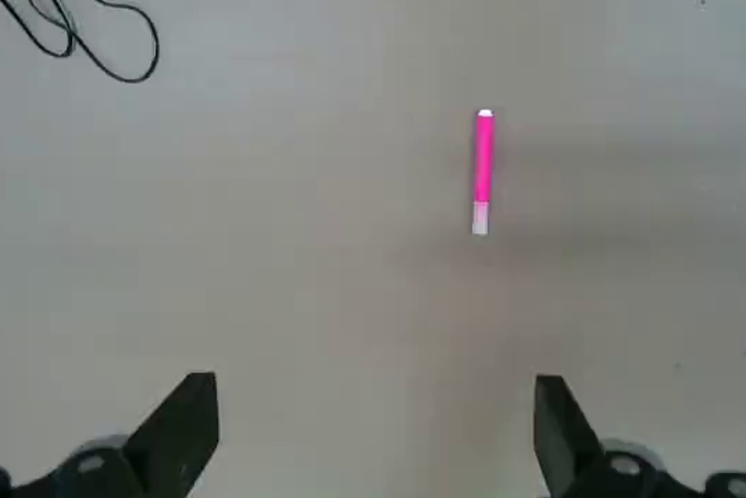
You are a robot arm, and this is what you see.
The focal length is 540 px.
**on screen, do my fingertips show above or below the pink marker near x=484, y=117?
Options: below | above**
below

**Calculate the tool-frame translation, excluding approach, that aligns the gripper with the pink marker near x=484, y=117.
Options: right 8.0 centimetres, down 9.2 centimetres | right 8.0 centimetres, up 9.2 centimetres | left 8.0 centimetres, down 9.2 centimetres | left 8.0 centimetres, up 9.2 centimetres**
right 8.0 centimetres, up 9.2 centimetres

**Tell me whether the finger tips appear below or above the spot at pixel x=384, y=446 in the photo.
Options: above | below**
above

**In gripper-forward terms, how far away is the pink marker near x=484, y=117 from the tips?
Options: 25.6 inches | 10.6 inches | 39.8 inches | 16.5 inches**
16.5 inches

